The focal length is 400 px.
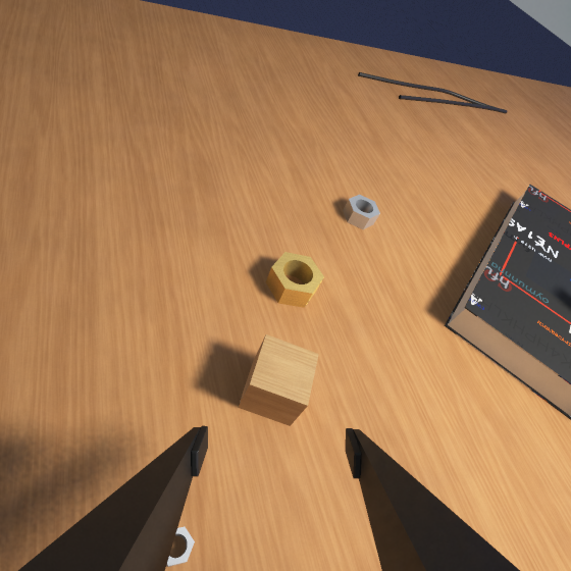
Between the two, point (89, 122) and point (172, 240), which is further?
point (89, 122)

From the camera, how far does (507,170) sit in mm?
493

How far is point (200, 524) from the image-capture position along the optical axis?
183mm

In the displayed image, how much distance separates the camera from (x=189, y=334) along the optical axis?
0.24 metres

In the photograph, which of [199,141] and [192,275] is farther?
[199,141]

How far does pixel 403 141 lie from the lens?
46.2 cm

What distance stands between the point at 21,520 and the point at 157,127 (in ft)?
0.97

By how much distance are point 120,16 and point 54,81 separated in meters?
0.16

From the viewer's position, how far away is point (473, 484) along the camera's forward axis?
0.762ft

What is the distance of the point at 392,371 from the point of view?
264 mm

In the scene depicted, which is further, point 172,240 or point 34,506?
point 172,240

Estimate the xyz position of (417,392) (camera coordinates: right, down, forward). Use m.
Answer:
(0.085, 0.069, 0.260)

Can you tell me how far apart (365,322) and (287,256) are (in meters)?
0.07

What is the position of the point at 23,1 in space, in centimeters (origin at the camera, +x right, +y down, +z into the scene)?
(-26.7, -28.9, 41.1)

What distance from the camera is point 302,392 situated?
0.665ft

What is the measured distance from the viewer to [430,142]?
0.48 m

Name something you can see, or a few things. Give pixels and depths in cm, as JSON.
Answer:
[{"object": "block", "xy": [279, 380], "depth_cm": 20.3}, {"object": "nut", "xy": [297, 270], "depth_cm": 28.4}]

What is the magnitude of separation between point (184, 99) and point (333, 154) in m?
0.15
